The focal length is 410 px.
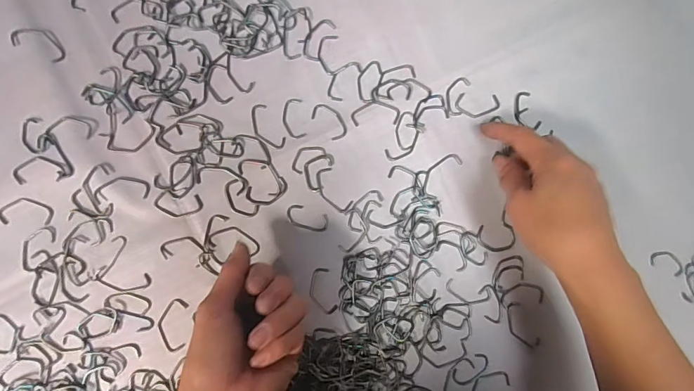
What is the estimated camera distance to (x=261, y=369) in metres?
0.26

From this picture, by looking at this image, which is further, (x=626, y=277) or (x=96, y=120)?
(x=96, y=120)

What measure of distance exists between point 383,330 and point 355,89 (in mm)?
206

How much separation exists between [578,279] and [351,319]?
17.5 centimetres

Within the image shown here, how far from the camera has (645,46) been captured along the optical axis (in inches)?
14.90

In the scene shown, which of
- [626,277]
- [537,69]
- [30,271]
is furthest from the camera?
[537,69]

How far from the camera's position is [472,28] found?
0.36 meters

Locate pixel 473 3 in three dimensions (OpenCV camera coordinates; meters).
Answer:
(0.111, -0.169, 0.360)

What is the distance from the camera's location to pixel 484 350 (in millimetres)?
355

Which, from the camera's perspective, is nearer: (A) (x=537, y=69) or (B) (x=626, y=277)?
(B) (x=626, y=277)

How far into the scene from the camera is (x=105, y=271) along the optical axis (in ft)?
1.08

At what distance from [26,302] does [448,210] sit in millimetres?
350

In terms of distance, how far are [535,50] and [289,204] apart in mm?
258

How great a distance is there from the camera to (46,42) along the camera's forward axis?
326 mm

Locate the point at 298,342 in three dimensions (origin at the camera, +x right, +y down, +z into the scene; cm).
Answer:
(-3.2, 9.9, 27.6)

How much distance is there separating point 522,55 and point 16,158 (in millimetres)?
429

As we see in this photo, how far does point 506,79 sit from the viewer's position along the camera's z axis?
360 mm

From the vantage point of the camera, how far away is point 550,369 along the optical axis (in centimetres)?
35.7

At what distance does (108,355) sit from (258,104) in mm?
237

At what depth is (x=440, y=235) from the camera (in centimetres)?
35.4

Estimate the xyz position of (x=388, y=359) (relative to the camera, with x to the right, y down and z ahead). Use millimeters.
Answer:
(35, 139, 346)

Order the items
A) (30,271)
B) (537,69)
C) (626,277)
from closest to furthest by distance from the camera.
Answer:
(626,277) → (30,271) → (537,69)

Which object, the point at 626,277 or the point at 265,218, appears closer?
the point at 626,277
